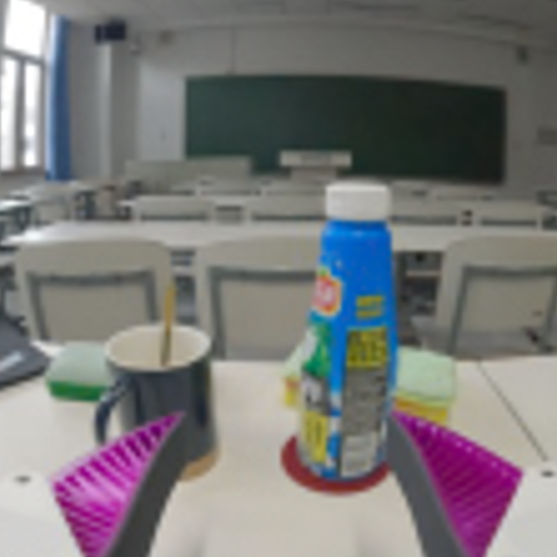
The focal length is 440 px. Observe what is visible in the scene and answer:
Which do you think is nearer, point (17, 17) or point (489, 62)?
point (17, 17)

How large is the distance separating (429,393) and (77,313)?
1.010 m

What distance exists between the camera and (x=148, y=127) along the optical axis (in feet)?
19.716

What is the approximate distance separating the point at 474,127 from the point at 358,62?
1934mm

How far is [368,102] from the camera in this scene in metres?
5.710

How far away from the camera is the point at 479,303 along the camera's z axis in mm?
1151

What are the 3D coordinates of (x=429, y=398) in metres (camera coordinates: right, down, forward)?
(0.127, 0.103, 0.348)

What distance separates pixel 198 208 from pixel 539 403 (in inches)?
77.65

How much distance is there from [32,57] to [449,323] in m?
5.577

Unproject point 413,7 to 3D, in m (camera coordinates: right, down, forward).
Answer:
(1.772, -3.528, 4.762)

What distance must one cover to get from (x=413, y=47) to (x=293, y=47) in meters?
1.751

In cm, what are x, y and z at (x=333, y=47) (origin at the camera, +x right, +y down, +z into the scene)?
(77.3, -324.6, 556.6)

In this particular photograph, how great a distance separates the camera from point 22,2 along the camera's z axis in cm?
374.3

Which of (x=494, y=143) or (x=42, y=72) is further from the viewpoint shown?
(x=494, y=143)

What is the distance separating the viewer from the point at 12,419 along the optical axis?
14.01 inches

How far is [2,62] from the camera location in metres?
3.751

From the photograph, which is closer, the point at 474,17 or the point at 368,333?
the point at 368,333

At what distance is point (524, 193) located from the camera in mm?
5961

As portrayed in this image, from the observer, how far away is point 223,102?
5833 mm

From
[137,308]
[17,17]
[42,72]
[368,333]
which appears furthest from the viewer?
[42,72]

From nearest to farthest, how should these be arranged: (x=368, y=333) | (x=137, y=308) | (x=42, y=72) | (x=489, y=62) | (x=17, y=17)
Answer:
(x=368, y=333)
(x=137, y=308)
(x=17, y=17)
(x=42, y=72)
(x=489, y=62)

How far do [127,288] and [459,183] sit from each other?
587.6cm

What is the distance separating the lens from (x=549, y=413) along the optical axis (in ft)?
1.189
